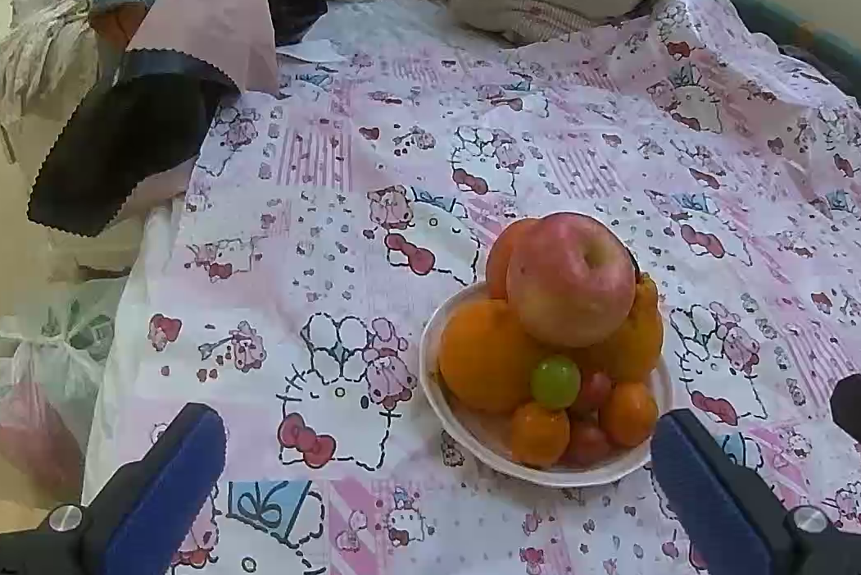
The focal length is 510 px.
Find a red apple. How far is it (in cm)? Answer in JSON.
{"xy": [572, 279], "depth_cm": 27.6}
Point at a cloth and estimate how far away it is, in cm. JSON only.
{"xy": [719, 166], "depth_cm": 66.4}
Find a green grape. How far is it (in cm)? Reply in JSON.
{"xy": [555, 381], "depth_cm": 29.8}
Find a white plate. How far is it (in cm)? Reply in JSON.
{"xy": [514, 466], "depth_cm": 29.7}
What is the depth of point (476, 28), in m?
1.04
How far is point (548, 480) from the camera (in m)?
0.29
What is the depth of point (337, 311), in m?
0.40
